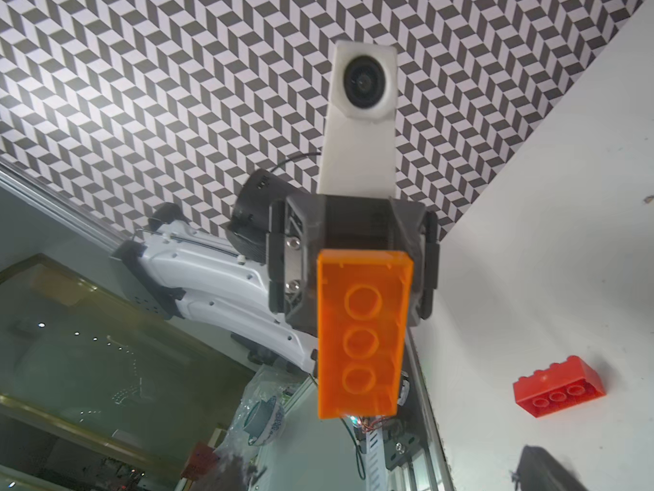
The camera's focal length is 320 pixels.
**Would a move to the left bring the gripper in line with the red brick at (559, 393)?
a. No
b. Yes**
a

**What is the remaining forward travel for the fingers to reach the orange oblong lego brick at (359, 336)?
a. 1.9cm
b. 3.4cm
c. 1.1cm**
b

**The red brick at (559, 393): still ahead of the fingertips after they advance 20cm in the direction they face?
a. No
b. Yes**
a

